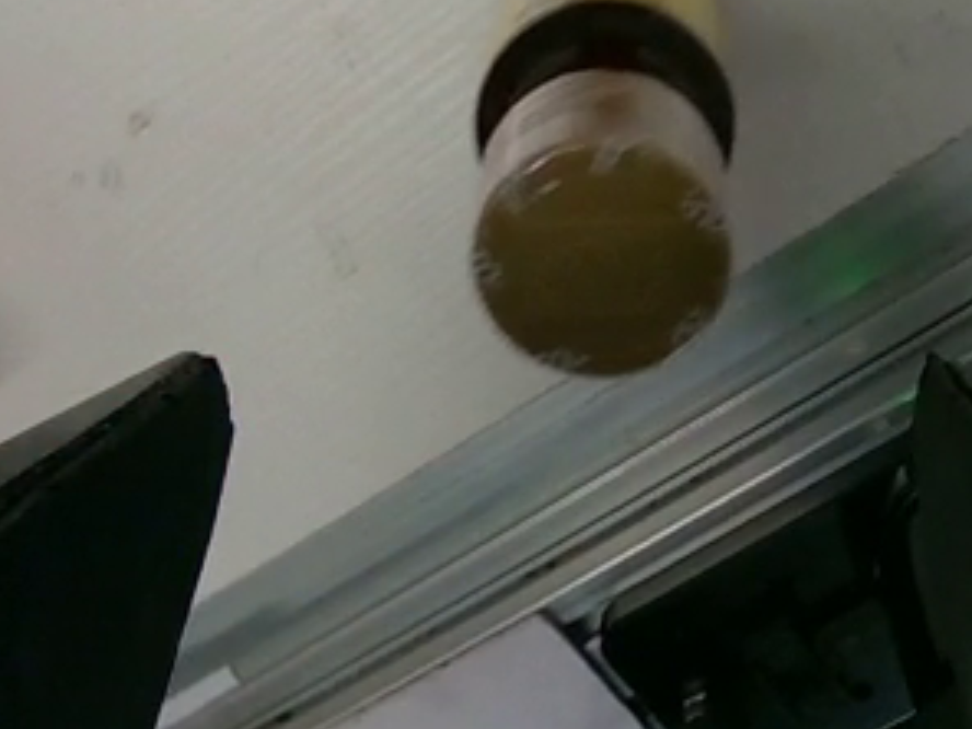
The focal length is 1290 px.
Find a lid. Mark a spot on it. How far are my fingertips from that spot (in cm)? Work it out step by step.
Where the fingertips would meet: pixel (570, 392), depth ≈ 14.9 cm
Lid: pixel (605, 247), depth ≈ 13.5 cm
Ahead = object depth - fingertip depth = 13.5 - 14.9 = -1.4 cm
Right of the fingertips ≈ 0.4 cm
Down from the fingertips ≈ -1.7 cm
Straight-line distance = √(ahead² + right² + down²) = √((-1.4)² + 0.4² + (-1.7)²) = 2.2 cm
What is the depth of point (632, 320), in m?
0.14
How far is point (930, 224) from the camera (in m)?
0.31
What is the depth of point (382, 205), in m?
0.29
